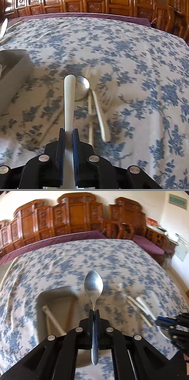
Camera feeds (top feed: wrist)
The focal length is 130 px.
When you look at this picture and think about how far things are from the camera, which would you say is nearer, the grey box seen at (x=18, y=77) or the blue floral cloth seen at (x=143, y=59)?
(A) the blue floral cloth
(B) the grey box
-> B
whats closer to the camera the point at (x=26, y=134) or the point at (x=2, y=71)
(A) the point at (x=2, y=71)
(B) the point at (x=26, y=134)
-> B
Please tell me the depth of the point at (x=157, y=118) as seen from the camera.
(A) 47.2 cm
(B) 22.0 cm
-> B
camera to the point at (x=155, y=48) distance pls
(A) 23.4 cm
(B) 39.9 cm
(C) 13.7 cm
-> B
